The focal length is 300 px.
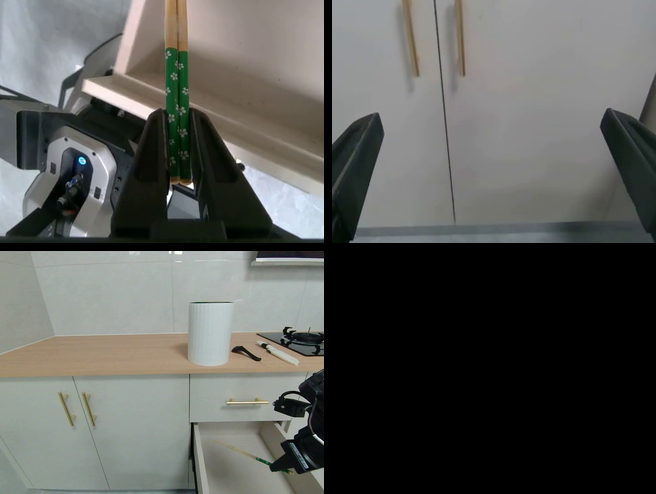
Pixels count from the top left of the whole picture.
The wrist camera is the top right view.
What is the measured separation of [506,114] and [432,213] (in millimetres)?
341

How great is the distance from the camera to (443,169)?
25.61 inches

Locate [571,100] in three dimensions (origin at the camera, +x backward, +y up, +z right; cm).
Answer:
(-58.0, 4.1, 14.7)

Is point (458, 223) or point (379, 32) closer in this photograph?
point (379, 32)

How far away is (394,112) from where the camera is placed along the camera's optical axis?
0.56m

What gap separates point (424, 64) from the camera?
0.51m

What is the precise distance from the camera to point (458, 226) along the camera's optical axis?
0.82 metres

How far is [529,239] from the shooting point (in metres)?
0.84

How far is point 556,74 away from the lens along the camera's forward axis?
54.8cm

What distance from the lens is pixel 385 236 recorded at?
82.3 cm

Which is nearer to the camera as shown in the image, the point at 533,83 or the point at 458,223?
the point at 533,83

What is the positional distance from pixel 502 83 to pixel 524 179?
0.26 metres

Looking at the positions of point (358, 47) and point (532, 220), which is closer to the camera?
point (358, 47)

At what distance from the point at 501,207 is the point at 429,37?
453mm

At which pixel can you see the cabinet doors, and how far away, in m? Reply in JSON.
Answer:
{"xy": [546, 75], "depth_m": 0.547}

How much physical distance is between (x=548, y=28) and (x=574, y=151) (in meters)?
0.28

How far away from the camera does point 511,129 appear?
23.82 inches

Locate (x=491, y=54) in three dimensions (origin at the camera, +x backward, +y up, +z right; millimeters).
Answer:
(-515, 116, -5)
